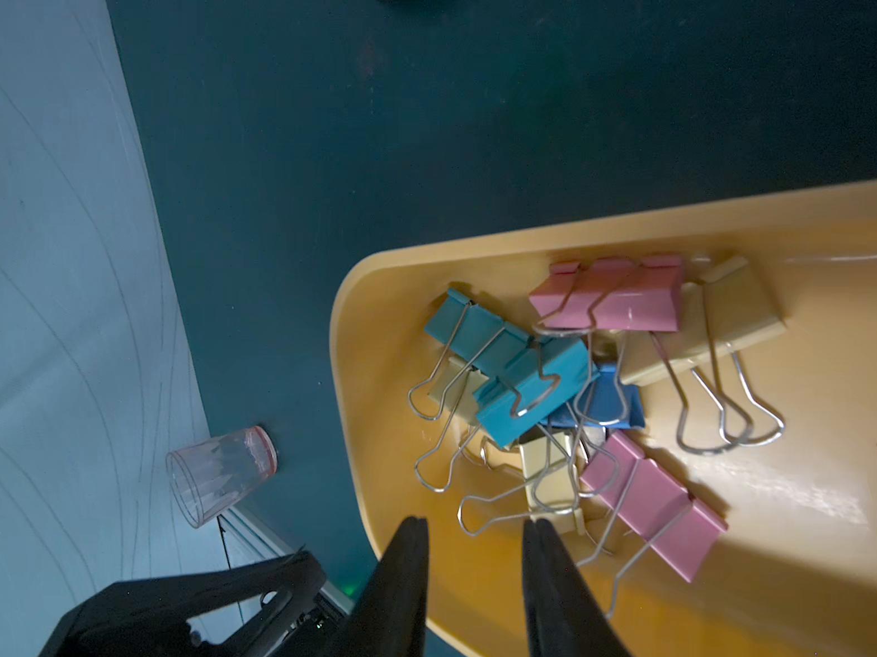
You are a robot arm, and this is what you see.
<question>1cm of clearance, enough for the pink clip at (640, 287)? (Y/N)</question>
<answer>N</answer>
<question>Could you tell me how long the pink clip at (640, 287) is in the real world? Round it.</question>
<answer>5cm</answer>
